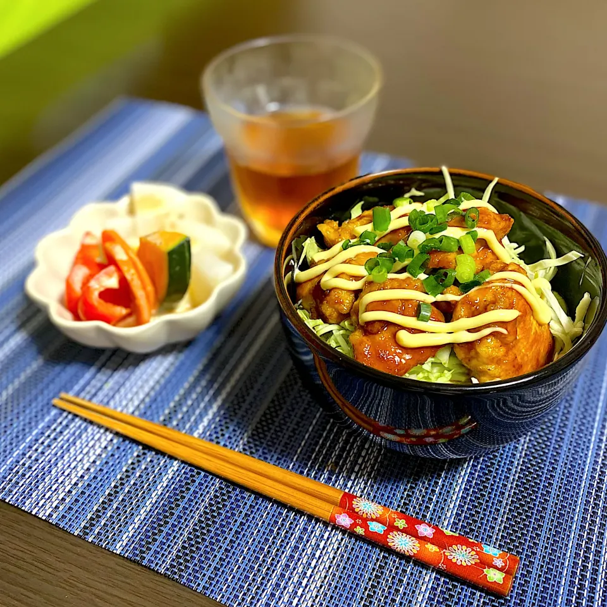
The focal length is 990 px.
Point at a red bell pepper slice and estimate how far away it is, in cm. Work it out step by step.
Pixel: (131, 279)
Edges: (112, 241), (148, 322)
Size in pixels = sqrt((148 - 112)**2 + (322 - 241)**2) = 89 px
Real size ~ 4.2 cm
Depth = focal length * real size / size in pixels = 990 * 4.2 / 89 = 46.7 cm
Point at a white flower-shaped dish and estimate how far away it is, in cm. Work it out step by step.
Pixel: (128, 227)
Edges: (27, 293), (241, 248)
Size in pixels = sqrt((241 - 27)**2 + (293 - 248)**2) = 219 px
Real size ~ 10.8 cm
Depth = focal length * real size / size in pixels = 990 * 10.8 / 219 = 48.8 cm
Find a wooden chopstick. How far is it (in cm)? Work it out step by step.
Pixel: (315, 500)
Edges: (56, 399), (511, 579)
Size in pixels = sqrt((511 - 56)**2 + (579 - 399)**2) = 489 px
Real size ~ 20.1 cm
Depth = focal length * real size / size in pixels = 990 * 20.1 / 489 = 40.7 cm
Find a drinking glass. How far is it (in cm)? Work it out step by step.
Pixel: (291, 121)
Edges: (255, 232), (317, 37)
Size in pixels = sqrt((317 - 255)**2 + (232 - 37)**2) = 205 px
Real size ~ 11.1 cm
Depth = focal length * real size / size in pixels = 990 * 11.1 / 205 = 53.6 cm
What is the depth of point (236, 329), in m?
0.490
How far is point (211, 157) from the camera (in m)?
0.607
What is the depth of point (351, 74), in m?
0.551
